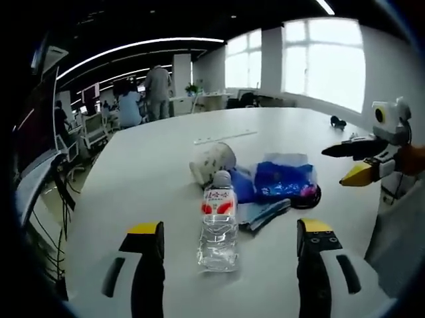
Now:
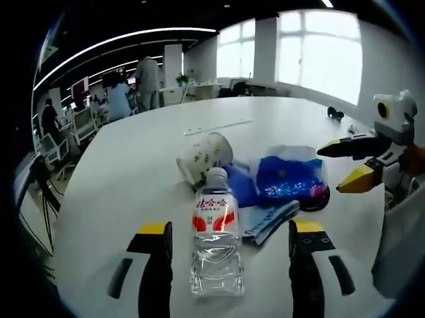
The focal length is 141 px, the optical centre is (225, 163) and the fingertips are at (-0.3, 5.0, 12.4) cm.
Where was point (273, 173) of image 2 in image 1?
[269, 176]
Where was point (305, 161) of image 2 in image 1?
[296, 166]
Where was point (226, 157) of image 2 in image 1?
[230, 163]
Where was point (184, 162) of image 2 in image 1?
[196, 166]
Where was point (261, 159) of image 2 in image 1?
[258, 164]
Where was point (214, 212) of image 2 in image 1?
[218, 201]
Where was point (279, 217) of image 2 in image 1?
[271, 211]
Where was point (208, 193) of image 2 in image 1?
[214, 188]
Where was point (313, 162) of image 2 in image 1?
[304, 167]
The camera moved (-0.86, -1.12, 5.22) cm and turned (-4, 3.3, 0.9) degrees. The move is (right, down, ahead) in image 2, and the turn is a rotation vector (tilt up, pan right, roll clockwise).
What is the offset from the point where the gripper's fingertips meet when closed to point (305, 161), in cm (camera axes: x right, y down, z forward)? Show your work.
Match in image 1: (296, 166)
Lens distortion: too large to triangulate
Depth ≈ 22.6 cm
Right of the camera ≈ 14.3 cm
Down from the camera ≈ -0.4 cm
From the fingertips = (right, down, depth) - fingertips = (14.3, -0.4, 22.6) - (-0.3, 5.0, 12.4) = (14.6, -5.4, 10.2) cm
Between the fingers? no
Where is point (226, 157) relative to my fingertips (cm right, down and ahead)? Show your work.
Match in image 1: (230, 163)
Lens distortion: small
Without the rotation = (230, 163) rotated by (4, -3.3, -0.9) degrees = (222, 153)
Shift in x = 222 - 226 = -4 px, too small to triangulate
Depth ≈ 23.7 cm
Right of the camera ≈ 0.0 cm
Down from the camera ≈ -1.0 cm
From the fingertips = (right, down, depth) - fingertips = (0.0, -1.0, 23.7) - (-0.3, 5.0, 12.4) = (0.3, -6.0, 11.3) cm
Between the fingers? no
